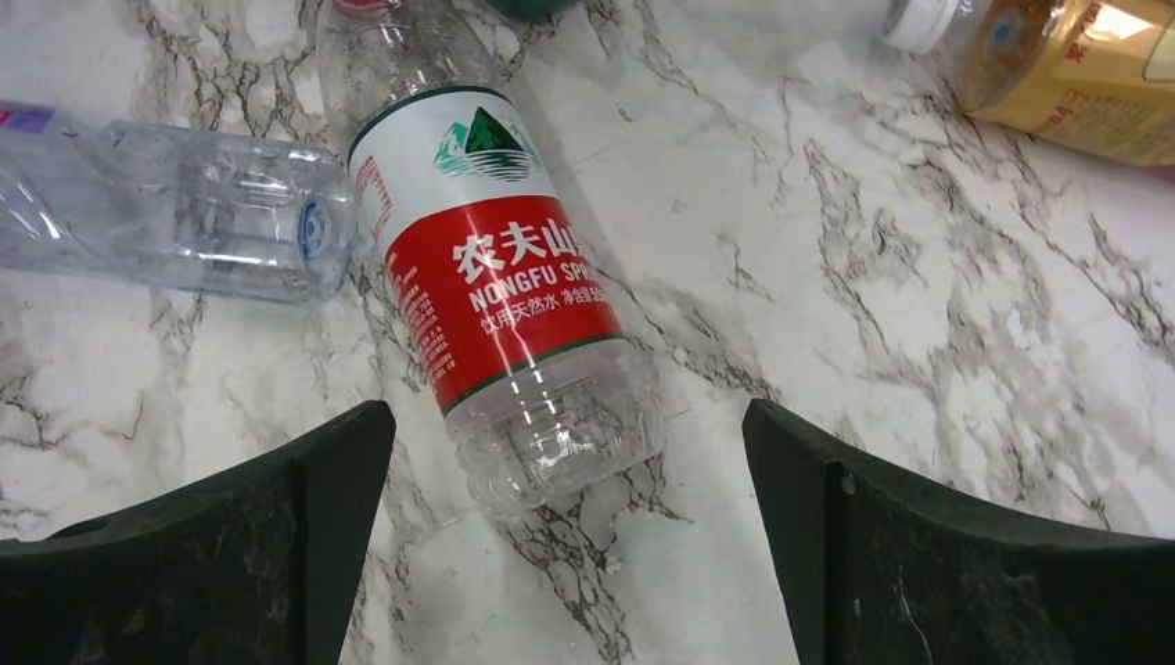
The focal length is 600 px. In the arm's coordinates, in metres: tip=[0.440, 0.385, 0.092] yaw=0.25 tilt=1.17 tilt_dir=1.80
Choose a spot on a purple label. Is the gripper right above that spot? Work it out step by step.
Purple label: at (27, 118)
Where the gripper would land: (564, 420)
Gap right in the picture ≈ -0.177 m
Gap up in the picture ≈ 0.102 m
Picture right, in the arm's axes = (cos(yaw), sin(yaw)) = (cos(0.25), sin(0.25)) = (0.969, 0.247)
Picture up, in the arm's axes = (-sin(yaw), cos(yaw)) = (-0.247, 0.969)
Move = gap right × picture right + gap up × picture up = -0.177 × (0.969, 0.247) + 0.102 × (-0.247, 0.969) = (-0.197, 0.055) m
Goal = tip + move = (0.440, 0.385) + (-0.197, 0.055) = (0.243, 0.440) m
Distance to move = √((-0.197)² + 0.055²) = 0.205 m
Lined up (within 0.02 m)? 0.205 ≥ 0.02, so no
